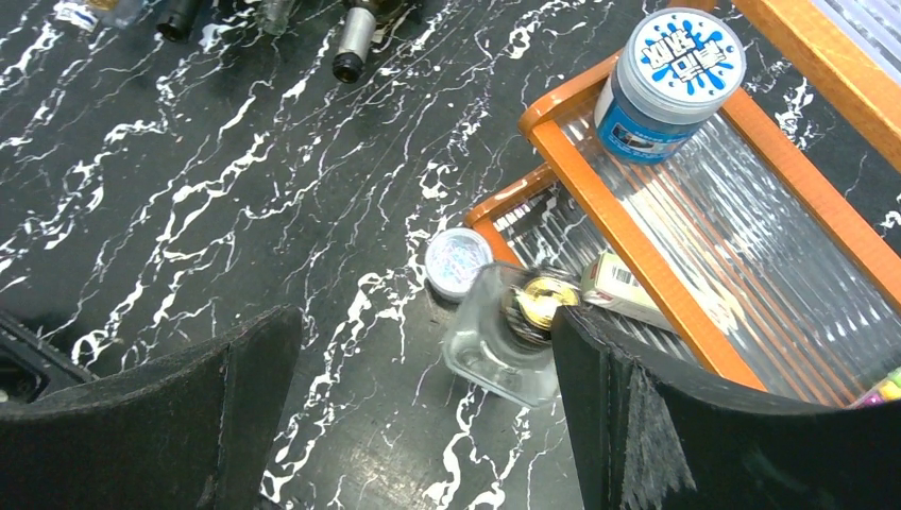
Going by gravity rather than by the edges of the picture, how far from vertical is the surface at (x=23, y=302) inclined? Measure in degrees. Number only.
90
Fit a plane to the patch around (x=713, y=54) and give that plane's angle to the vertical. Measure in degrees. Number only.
88
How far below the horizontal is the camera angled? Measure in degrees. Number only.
75
